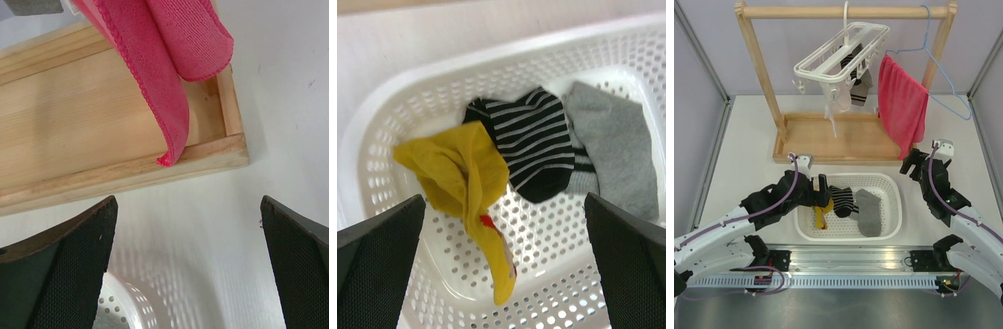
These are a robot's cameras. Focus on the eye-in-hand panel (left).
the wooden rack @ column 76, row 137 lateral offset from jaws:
Left by 15.2 centimetres.
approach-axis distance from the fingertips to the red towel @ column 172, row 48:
8.7 centimetres.
